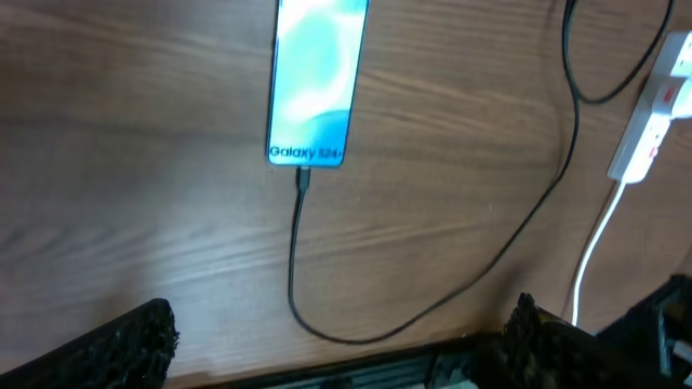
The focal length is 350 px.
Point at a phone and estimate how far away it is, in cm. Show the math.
Pixel: (317, 81)
Opposite edges: (273, 78), (355, 85)
Span in the image = √((355 − 273)² + (85 − 78)²) = 82 px
Actual span ≈ 7.3 cm
Distance from the camera = focal length × actual span / span in the image = 350 × 7.3 / 82 = 31.2 cm
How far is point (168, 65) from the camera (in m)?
0.268
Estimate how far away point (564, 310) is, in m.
0.652
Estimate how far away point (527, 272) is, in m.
0.558
